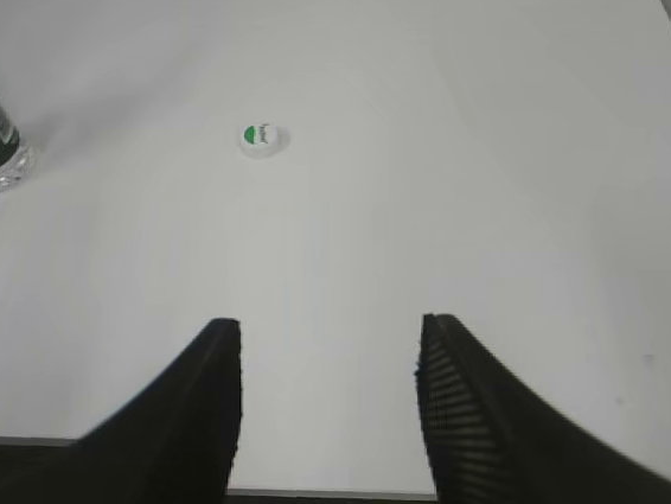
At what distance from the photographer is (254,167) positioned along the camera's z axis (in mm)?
453

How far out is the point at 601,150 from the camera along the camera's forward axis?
1.492 feet

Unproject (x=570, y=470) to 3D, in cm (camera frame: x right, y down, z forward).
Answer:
(2.8, 2.5, 6.9)

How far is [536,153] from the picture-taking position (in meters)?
0.45

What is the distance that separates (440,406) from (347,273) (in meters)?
0.29

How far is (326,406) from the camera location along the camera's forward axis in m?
0.35

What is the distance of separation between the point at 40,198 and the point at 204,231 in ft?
0.42

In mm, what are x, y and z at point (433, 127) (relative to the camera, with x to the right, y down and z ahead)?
(80, -102, 473)

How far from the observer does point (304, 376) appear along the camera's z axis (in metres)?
0.36

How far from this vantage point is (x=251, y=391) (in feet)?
1.16

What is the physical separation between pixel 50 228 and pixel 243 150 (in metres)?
0.15

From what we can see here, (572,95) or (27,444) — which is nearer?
(27,444)

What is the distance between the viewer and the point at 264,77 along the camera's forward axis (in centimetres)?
51.2

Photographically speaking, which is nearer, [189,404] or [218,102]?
[189,404]

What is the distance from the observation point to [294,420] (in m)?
0.34

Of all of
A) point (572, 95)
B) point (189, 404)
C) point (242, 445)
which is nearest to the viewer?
point (189, 404)

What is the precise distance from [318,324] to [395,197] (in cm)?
11.8

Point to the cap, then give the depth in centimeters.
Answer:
(261, 135), 45.9 centimeters
